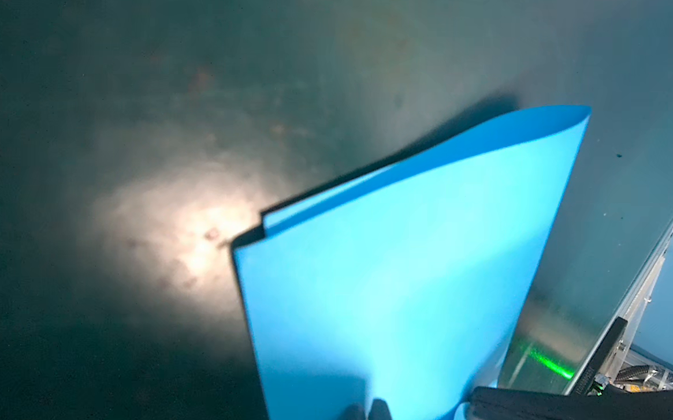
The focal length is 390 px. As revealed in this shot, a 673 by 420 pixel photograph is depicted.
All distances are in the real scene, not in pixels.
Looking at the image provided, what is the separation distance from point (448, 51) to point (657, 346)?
0.781 metres

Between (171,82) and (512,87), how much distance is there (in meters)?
0.078

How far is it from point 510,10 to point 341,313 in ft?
0.226

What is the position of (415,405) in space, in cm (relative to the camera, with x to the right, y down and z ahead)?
(2.5, 5.5, 12.1)

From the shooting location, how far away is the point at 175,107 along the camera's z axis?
0.045 metres

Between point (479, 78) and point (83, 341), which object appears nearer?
point (83, 341)

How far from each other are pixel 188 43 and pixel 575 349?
343 millimetres

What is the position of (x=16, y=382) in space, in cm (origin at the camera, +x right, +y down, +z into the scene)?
(-3.5, 1.8, 4.7)

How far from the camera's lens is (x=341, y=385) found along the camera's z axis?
0.291 feet

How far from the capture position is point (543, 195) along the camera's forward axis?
0.356ft

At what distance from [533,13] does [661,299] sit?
2.219ft

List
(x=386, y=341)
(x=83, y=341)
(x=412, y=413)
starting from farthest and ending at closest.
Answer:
1. (x=412, y=413)
2. (x=386, y=341)
3. (x=83, y=341)

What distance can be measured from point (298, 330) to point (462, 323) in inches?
2.58

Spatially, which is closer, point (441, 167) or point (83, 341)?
point (83, 341)

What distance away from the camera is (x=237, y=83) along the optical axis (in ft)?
0.158

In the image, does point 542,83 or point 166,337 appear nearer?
point 166,337

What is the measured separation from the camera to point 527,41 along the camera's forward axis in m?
0.086

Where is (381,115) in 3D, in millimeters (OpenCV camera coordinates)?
(8, -15, 65)

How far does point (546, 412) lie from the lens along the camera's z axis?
0.136 metres

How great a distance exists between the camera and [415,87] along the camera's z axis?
2.67 inches

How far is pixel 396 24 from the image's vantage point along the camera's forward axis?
0.195 ft

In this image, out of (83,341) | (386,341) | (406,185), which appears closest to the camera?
(83,341)

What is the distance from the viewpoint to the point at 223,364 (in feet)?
0.216
